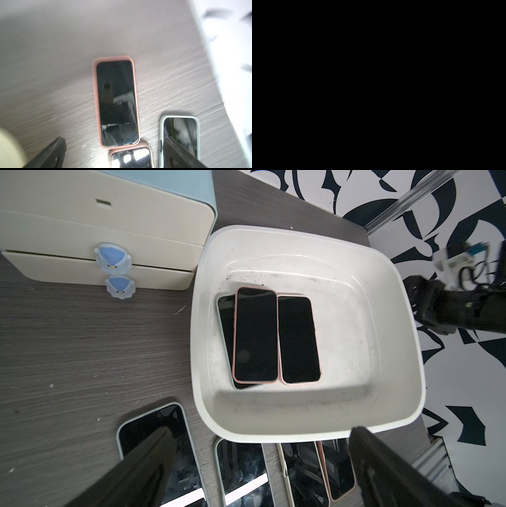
**How far apart are the fingertips and the pink-cased phone @ column 116, row 100?
[a] 0.048 m [b] 0.097 m**
b

